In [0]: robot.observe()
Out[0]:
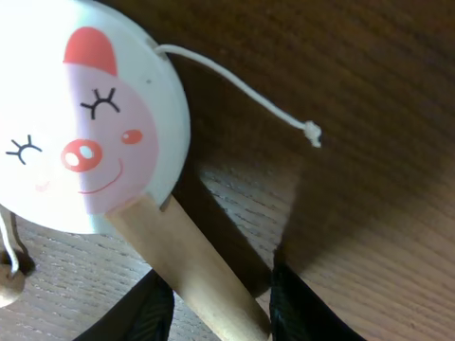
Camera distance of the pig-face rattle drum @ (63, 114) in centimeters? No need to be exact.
~5 centimetres.
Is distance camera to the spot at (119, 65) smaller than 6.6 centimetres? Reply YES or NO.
YES.
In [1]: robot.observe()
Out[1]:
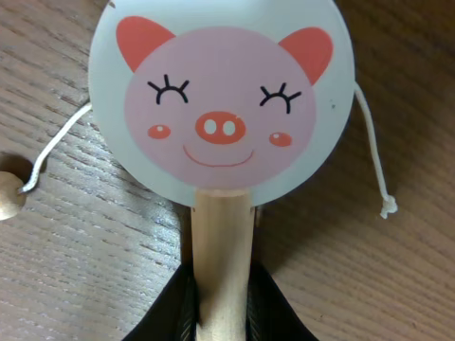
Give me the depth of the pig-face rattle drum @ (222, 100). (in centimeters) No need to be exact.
~6 centimetres.
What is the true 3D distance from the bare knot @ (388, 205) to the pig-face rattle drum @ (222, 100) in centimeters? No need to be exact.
~6 centimetres.
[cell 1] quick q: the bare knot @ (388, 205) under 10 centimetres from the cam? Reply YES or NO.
YES.
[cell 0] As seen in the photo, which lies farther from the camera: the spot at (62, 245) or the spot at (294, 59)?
The spot at (62, 245).
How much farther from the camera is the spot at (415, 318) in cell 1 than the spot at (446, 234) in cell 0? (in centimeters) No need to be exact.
2 centimetres.
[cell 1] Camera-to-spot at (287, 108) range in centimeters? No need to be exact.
~6 centimetres.
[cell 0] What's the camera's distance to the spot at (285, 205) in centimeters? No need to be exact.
~8 centimetres.
